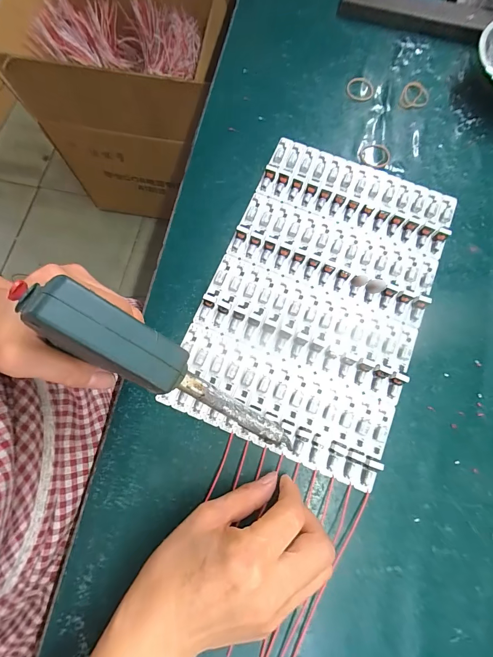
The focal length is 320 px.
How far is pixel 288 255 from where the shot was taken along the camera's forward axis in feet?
1.007

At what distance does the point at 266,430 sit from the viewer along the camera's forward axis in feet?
0.691

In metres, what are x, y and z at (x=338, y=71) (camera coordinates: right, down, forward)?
(0.108, -0.302, 0.378)

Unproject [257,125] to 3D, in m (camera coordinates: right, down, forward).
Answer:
(0.012, -0.224, 0.357)

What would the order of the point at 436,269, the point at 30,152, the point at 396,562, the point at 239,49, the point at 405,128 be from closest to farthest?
the point at 396,562 → the point at 436,269 → the point at 405,128 → the point at 239,49 → the point at 30,152

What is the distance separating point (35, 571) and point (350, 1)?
27.28 inches

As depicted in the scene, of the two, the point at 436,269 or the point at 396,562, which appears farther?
the point at 436,269

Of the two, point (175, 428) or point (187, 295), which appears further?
point (187, 295)

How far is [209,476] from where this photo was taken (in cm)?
26.2

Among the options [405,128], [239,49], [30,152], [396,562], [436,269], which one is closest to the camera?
[396,562]

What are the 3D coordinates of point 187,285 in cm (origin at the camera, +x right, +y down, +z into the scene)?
(-5.6, -4.1, 30.7)

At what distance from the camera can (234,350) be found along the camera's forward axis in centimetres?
28.9

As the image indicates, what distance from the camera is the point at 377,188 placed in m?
0.327

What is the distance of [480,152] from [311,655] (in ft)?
1.607

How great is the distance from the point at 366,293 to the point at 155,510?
0.852ft

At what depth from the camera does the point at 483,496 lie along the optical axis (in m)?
0.264

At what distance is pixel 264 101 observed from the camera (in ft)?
1.198

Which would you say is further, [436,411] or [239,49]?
[239,49]

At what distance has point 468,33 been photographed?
0.383 metres

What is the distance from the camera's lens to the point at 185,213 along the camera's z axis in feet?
1.075

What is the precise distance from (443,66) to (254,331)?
406mm

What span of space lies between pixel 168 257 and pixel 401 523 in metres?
0.308

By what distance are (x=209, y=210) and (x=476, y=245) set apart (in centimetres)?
26.9
